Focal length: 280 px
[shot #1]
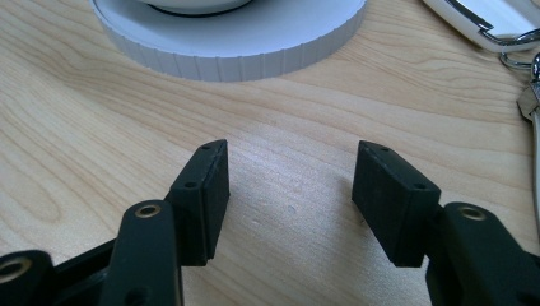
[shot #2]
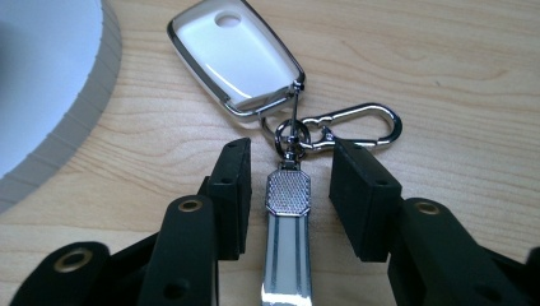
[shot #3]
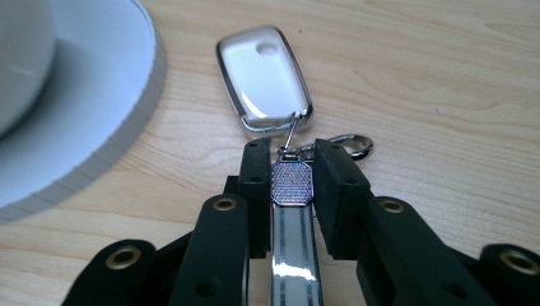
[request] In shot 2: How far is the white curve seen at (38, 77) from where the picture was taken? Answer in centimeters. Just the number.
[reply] 12.1
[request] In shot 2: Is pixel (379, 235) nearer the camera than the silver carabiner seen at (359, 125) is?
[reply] yep
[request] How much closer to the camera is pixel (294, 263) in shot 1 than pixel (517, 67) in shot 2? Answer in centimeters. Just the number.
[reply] 3.3
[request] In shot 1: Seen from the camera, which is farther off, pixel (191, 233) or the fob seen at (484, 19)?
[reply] fob seen at (484, 19)
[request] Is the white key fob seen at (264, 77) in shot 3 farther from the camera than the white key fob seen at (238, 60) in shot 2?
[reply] yep
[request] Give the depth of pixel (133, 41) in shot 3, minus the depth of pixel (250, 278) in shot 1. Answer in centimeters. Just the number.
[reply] 6.8
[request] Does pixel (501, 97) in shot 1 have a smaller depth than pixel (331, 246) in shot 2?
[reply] nope
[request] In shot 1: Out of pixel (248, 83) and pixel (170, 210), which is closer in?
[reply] pixel (170, 210)
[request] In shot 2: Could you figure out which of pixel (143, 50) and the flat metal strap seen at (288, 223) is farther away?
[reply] pixel (143, 50)
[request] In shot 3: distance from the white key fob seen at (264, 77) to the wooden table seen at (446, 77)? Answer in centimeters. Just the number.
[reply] 10.4
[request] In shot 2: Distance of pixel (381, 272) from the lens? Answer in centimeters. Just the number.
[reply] 9.9
